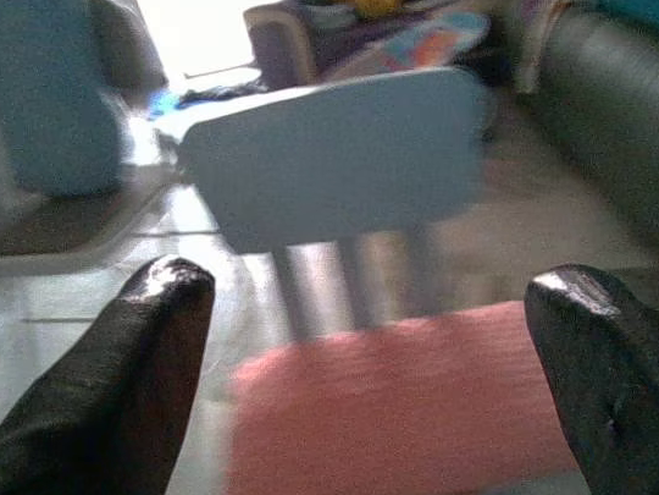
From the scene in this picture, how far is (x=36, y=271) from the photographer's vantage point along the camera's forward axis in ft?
2.742

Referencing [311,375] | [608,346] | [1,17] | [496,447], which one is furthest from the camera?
[1,17]

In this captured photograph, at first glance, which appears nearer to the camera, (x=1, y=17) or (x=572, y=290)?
(x=572, y=290)

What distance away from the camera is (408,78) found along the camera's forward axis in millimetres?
547

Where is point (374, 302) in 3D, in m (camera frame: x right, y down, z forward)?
(0.058, 0.072, 0.652)

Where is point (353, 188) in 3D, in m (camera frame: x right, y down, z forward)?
(0.028, -0.069, 0.587)

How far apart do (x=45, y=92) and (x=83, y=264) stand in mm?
345

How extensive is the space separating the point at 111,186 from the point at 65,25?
29.0 cm

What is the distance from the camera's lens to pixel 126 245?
0.860 m

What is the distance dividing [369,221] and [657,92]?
26.53 inches

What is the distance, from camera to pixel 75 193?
990 mm

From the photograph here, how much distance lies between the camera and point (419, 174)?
0.582 metres

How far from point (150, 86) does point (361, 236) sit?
57.9 cm

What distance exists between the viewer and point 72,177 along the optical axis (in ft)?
3.211

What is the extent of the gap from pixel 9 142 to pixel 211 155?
2.036ft

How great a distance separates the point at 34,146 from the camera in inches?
37.71

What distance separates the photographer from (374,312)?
0.650 meters

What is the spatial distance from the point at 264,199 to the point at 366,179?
0.123 meters

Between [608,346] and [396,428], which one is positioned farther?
[396,428]

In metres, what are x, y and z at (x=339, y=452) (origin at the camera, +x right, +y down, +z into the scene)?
(0.010, 0.205, 0.492)

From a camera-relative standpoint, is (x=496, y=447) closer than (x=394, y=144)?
Yes

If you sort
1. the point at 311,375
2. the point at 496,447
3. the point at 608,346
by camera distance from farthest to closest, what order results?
the point at 311,375, the point at 496,447, the point at 608,346

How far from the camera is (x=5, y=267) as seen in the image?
2.774 ft
